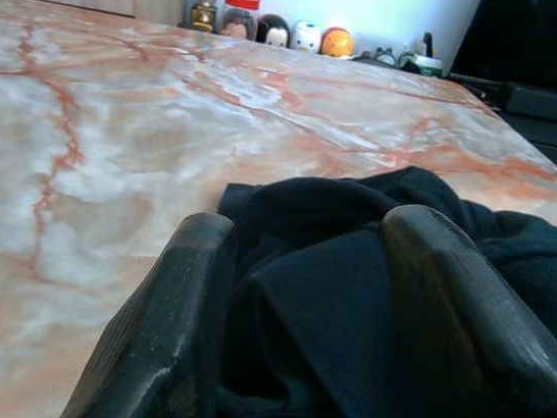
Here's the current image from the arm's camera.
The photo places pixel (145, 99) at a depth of 439 millimetres.
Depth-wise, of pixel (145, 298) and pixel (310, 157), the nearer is pixel (145, 298).
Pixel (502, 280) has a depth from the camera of 67 millimetres.
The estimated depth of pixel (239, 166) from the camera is 356 millimetres.
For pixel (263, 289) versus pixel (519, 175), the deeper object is pixel (519, 175).
